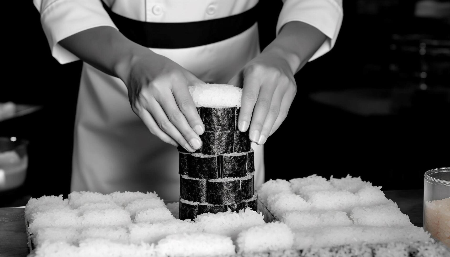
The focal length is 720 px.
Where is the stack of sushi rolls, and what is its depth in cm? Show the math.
Position in the image: (217, 158)
Edge pixels: (214, 212), (221, 85)
Size in pixels = sqrt((221 - 214)**2 + (212 - 85)**2) = 127 px
Actual size ~ 13.5 cm
Depth = focal length * actual size / size in pixels = 720 * 13.5 / 127 = 76.5 cm
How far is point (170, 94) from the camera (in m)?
0.79
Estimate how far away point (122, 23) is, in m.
1.07
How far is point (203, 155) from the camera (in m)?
0.77
